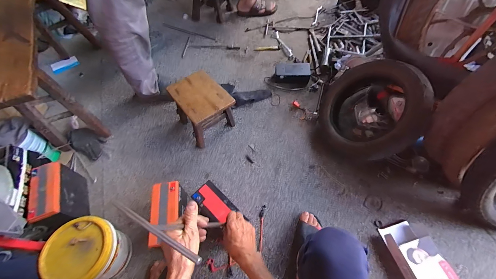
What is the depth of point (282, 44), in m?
1.256
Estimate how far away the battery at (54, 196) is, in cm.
76.5
